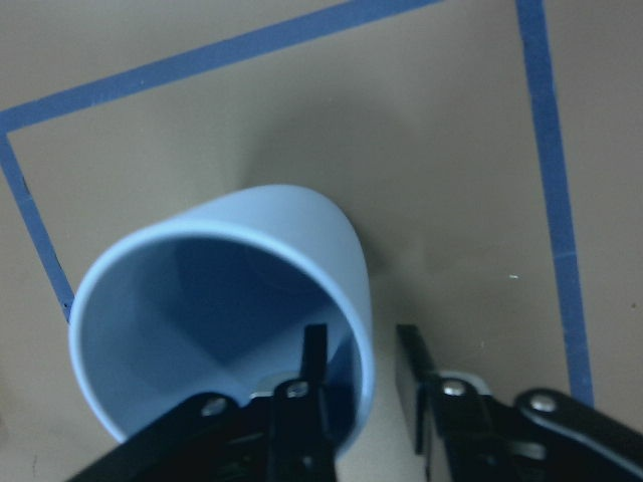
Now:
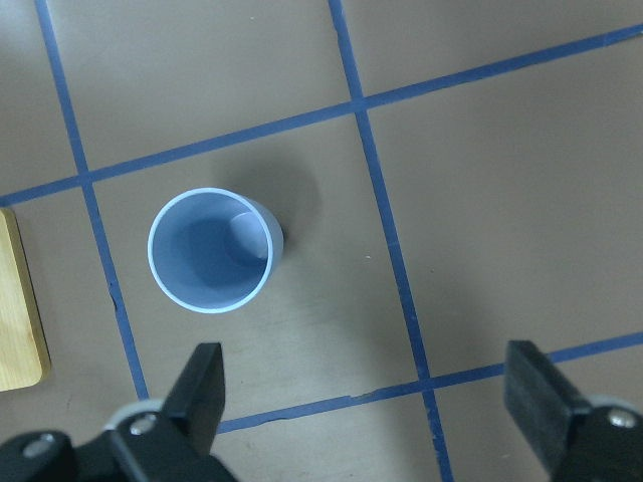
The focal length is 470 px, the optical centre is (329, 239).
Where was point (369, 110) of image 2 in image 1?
out of view
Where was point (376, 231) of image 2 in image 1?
[533, 231]
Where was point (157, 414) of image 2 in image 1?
on the gripper
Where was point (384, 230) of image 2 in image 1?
[550, 229]
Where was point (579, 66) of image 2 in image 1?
out of view
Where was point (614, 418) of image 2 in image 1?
on the gripper
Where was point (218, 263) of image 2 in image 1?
[238, 291]
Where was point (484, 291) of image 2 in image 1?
out of view
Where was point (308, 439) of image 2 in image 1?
out of view
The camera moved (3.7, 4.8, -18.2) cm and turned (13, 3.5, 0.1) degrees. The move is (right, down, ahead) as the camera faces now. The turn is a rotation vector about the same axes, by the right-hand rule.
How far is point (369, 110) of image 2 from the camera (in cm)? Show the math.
In image 1: out of view, so can't triangulate
Estimated depth ≈ 37.6 cm
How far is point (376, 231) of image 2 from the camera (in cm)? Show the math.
In image 1: (533, 231)
Lens distortion: small
Corrected for the turn = (533, 231) rotated by (-13, -3.5, -0.1) degrees = (504, 338)
Disparity in x = 504 - 376 = 128 px
Pixels from centre = 504 - 329 = 175 px
Depth = (focal length × move right - pixels from centre × move ahead) / disparity = (470 × 3.7 - 175 × (-18.2)) / 128 = (1739 - (-3185)) / 128 = 4924 / 128 = 38.5 cm
